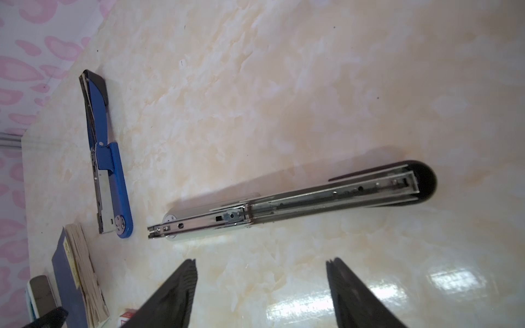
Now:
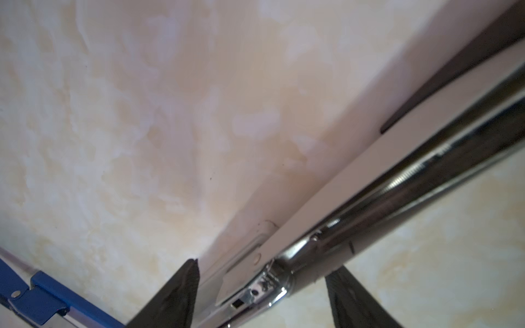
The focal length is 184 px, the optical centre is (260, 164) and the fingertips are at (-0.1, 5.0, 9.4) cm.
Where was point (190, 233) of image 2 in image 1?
[216, 175]
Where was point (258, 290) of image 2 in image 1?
[234, 215]
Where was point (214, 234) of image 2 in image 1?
[228, 184]
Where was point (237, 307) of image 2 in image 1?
[217, 220]
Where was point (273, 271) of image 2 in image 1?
[246, 209]
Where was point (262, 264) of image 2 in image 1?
[242, 202]
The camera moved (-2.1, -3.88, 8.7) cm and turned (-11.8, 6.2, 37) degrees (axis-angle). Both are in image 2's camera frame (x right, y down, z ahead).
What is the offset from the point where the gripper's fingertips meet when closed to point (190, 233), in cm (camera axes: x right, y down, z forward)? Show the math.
Match in image 1: (216, 175)
Lens distortion: small
With the camera's turn undone = (216, 175) rotated by (11.8, -6.2, -37) degrees = (200, 171)
Disparity in y = 171 - 233 = -62 px
Pixels from centre = 171 - 164 = 7 px
Depth = (focal length × move down - pixels from centre × move ahead) / disparity = (184 × (-3.88) - 7 × 8.7) / (-62) = (-713.92 - 60.9) / (-62) = -774.82 / (-62) = 12.5 cm
Right of the camera ≈ -4.8 cm
Down from the camera ≈ 4.4 cm
From the fingertips = (right, down, depth) - fingertips = (-4.8, 4.4, 12.5) - (-0.1, 5.0, 9.4) = (-4.7, -0.6, 3.1) cm
Would closing now pinch that exact spot? no
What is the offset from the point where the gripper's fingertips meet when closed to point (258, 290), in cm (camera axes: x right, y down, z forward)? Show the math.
Match in image 1: (234, 215)
Lens distortion: small
With the camera's turn undone = (234, 215) rotated by (11.8, -6.2, -37) degrees = (240, 190)
Disparity in y = 190 - 290 = -100 px
Pixels from centre = 190 - 164 = 26 px
Depth = (focal length × move down - pixels from centre × move ahead) / disparity = (184 × (-3.88) - 26 × 8.7) / (-100) = (-713.92 - 226.2) / (-100) = -940.12 / (-100) = 9.4 cm
Right of the camera ≈ -0.1 cm
Down from the camera ≈ 6.0 cm
From the fingertips = (right, down, depth) - fingertips = (-0.1, 6.0, 9.4) - (-0.1, 5.0, 9.4) = (0.0, 1.0, 0.0) cm
Would closing now pinch that exact spot? yes
